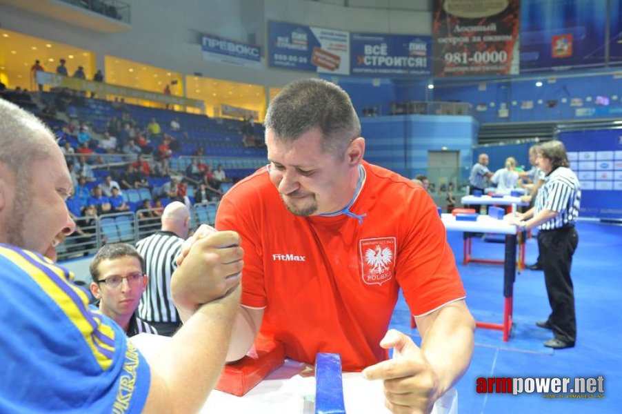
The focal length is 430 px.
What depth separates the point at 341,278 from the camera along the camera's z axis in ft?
4.44

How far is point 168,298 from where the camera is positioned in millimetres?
3088

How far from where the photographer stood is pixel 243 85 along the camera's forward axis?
755 inches

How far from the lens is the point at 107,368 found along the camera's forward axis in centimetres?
63

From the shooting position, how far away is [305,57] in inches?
734

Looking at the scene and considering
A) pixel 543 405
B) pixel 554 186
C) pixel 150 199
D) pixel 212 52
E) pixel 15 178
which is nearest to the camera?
pixel 15 178

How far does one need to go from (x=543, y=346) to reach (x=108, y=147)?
34.7 ft

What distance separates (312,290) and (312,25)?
1933cm

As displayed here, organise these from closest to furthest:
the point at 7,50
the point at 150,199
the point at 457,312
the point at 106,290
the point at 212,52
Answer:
the point at 457,312
the point at 106,290
the point at 150,199
the point at 7,50
the point at 212,52

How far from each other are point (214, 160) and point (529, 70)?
14152 mm

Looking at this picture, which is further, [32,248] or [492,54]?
[492,54]

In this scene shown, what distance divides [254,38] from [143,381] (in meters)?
19.1

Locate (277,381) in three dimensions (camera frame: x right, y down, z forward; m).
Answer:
(-0.09, 0.47, 1.16)

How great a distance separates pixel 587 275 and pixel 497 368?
12.3ft

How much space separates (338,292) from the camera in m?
1.37

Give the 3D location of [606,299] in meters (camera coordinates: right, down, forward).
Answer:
(3.51, 1.10, 5.07)

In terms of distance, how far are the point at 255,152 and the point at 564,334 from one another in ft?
45.7

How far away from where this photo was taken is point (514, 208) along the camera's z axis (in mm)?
4836

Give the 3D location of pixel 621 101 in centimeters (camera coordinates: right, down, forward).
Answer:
(1320, -447, 1816)

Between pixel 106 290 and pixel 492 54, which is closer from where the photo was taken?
pixel 106 290

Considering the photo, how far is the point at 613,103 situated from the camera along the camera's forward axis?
18328mm

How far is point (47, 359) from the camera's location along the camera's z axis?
57 centimetres

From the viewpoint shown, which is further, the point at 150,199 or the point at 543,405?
the point at 150,199
